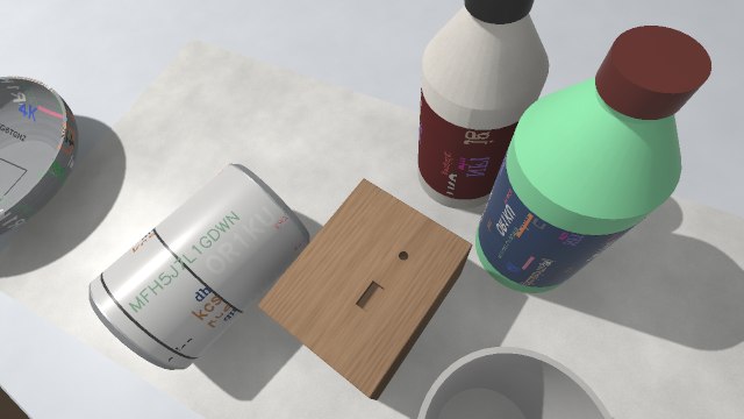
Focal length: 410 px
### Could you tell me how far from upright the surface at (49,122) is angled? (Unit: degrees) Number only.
57

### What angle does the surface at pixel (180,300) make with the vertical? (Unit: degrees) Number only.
51

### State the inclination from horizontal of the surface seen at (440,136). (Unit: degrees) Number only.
90

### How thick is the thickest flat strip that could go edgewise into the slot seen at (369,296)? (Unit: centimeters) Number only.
0.8

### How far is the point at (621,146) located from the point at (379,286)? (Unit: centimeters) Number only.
13.3

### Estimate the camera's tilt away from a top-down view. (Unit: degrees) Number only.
26

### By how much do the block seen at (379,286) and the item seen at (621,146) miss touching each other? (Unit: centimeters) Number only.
1.6

